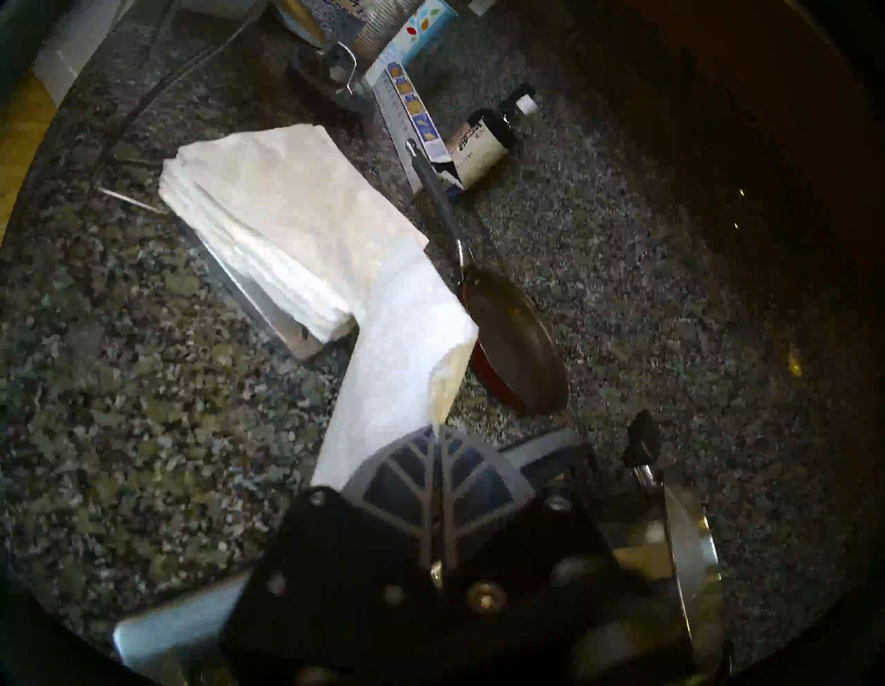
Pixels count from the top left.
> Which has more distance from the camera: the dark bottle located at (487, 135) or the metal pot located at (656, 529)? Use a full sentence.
Looking at the metal pot located at (656, 529) and the dark bottle located at (487, 135), the one further back is the dark bottle.
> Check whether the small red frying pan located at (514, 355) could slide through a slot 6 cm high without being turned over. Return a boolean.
true
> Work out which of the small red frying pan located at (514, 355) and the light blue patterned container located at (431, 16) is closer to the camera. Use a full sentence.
Looking at the small red frying pan located at (514, 355) and the light blue patterned container located at (431, 16), what sits nearer the lens is the small red frying pan.
